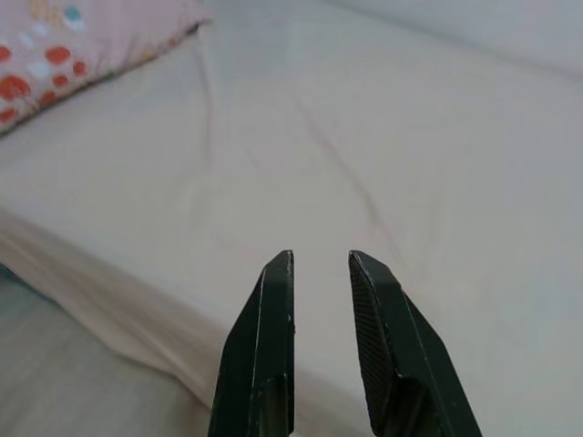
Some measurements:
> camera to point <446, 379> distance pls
6.6 centimeters
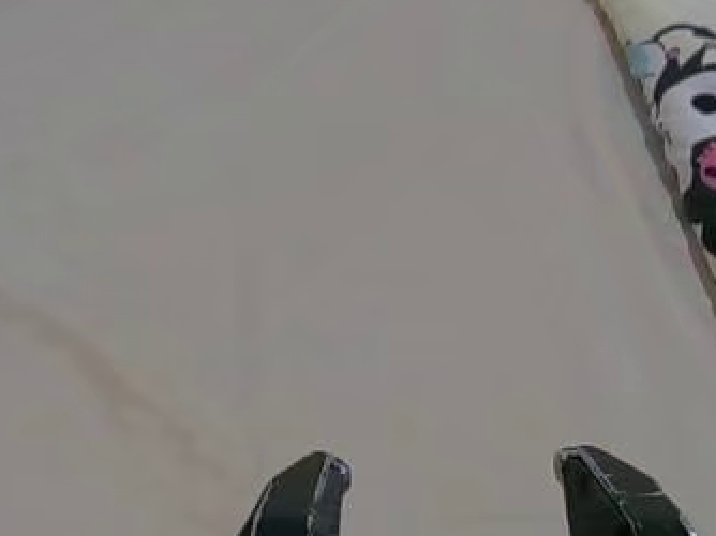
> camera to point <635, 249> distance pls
55.6 centimeters
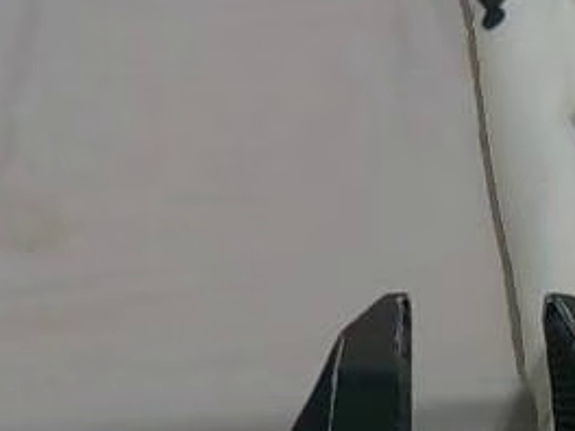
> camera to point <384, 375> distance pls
8.9 centimeters
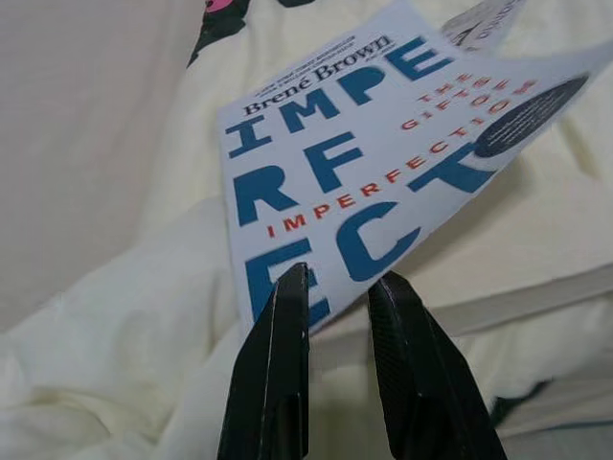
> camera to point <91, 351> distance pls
12.3 centimeters
